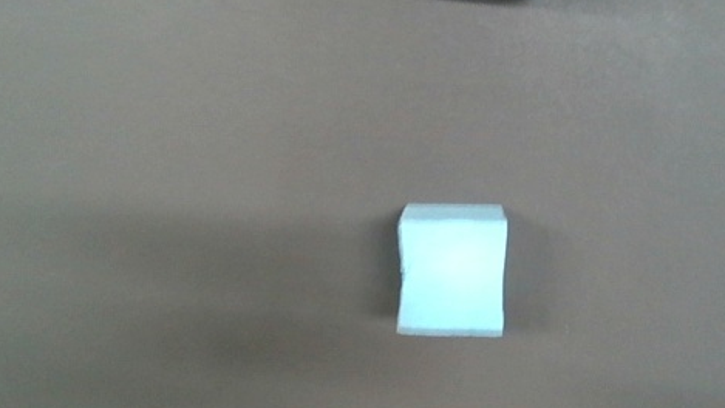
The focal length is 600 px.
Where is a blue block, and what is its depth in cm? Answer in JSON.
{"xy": [452, 243], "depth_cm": 32.8}
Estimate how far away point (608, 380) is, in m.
0.390
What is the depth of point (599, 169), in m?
0.363
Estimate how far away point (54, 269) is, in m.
0.419
